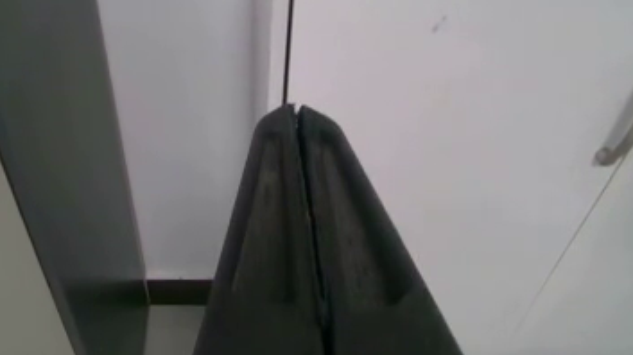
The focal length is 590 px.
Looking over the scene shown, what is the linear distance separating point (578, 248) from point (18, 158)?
1.673 ft

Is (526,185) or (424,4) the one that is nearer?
(424,4)

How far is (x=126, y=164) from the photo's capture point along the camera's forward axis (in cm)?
84.7

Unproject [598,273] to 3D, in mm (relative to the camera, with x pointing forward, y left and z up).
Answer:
(617, -275, -94)

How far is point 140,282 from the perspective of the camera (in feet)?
3.246

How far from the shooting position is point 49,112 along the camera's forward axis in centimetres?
51.7

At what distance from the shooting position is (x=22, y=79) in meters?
0.452

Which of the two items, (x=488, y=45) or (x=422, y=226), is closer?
(x=488, y=45)

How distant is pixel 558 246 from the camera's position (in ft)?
1.904

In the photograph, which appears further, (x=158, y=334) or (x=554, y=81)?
(x=158, y=334)

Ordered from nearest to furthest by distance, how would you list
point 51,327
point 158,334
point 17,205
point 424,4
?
point 424,4 < point 17,205 < point 51,327 < point 158,334

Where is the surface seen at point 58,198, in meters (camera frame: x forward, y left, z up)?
(0.549, 0.253, -0.020)

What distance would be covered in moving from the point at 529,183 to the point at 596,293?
20.3 centimetres

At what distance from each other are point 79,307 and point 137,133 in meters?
0.269

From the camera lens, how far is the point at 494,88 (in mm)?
440

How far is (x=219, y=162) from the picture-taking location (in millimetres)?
859

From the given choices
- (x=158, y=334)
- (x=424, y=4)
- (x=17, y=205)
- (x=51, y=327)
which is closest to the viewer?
(x=424, y=4)

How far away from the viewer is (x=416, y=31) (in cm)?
39.8

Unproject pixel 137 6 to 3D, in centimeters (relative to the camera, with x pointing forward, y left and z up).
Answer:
(67.4, 21.5, 20.5)

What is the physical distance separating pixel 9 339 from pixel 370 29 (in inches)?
20.29

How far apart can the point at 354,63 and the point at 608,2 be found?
0.168 metres

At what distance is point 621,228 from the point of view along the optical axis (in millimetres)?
571

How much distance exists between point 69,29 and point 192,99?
0.228m
